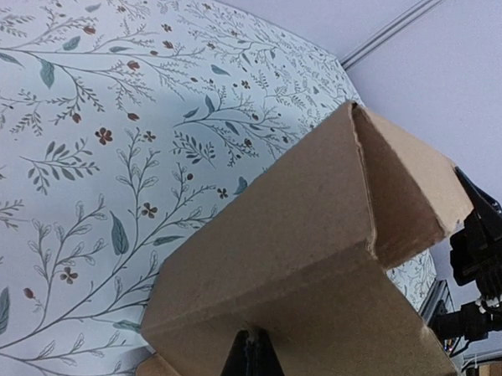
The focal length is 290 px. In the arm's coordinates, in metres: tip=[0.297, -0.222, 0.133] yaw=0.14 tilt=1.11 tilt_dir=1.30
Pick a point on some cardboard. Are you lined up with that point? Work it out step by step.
Cardboard: pixel (292, 262)
Where the gripper would land, going straight down: (194, 342)
Offset right in the picture ≈ -0.008 m (measured parallel to the ground, though from here the point appears right of the landing spot)
Offset up in the picture ≈ 0.023 m
Picture right, in the arm's axes = (cos(yaw), sin(yaw)) = (cos(0.14), sin(0.14)) = (0.990, 0.140)
Picture up, in the arm's axes = (-sin(yaw), cos(yaw)) = (-0.140, 0.990)
Move = offset right * picture right + offset up * picture up = -0.008 * (0.990, 0.140) + 0.023 * (-0.140, 0.990) = (-0.011, 0.022) m
Target = tip + move = (0.297, -0.222) + (-0.011, 0.022) = (0.286, -0.200) m
Length of the move = sqrt((-0.011)^2 + 0.022^2) = 0.025 m
Lined up (within 0.02 m)? 0.025 >= 0.02, so no
